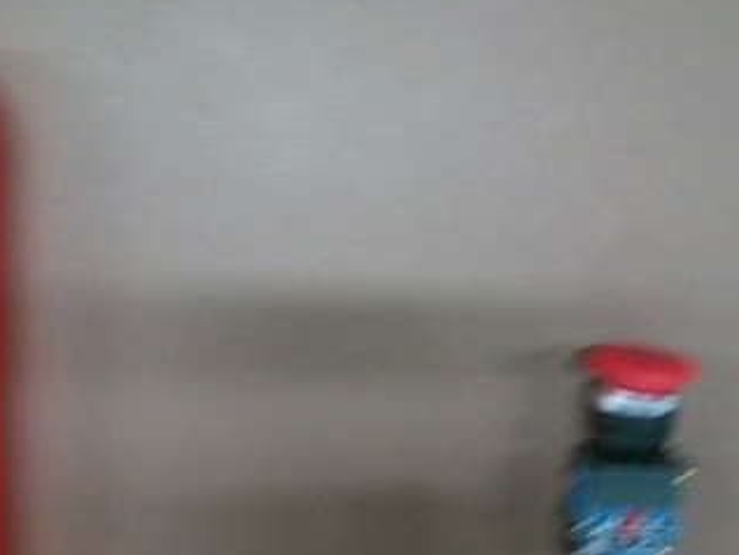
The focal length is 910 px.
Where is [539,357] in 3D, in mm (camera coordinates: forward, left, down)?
(335, -64, 30)

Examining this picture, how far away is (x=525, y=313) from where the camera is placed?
0.333 m

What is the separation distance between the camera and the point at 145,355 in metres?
0.328

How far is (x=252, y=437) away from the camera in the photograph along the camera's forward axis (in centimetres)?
33.2

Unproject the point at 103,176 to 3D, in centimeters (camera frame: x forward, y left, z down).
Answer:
(32.2, 9.3, -3.5)

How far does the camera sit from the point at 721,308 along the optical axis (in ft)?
1.101

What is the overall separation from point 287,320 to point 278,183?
0.162 feet

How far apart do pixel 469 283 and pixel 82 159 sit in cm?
14.4

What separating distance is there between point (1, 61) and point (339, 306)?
0.471 feet

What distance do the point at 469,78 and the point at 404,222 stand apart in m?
0.057

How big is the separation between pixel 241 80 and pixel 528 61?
0.335ft

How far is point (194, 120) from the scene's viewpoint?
32.2 centimetres

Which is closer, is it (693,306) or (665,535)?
(665,535)

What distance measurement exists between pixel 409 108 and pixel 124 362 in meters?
0.137

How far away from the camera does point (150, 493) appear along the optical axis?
1.088 feet

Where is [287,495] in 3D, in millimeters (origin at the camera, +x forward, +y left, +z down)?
(334, 30, 81)

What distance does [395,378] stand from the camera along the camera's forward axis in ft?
1.092

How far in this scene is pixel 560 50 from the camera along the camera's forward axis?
1.068 ft

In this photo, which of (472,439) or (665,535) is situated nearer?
(665,535)

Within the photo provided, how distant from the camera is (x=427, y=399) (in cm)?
33.4
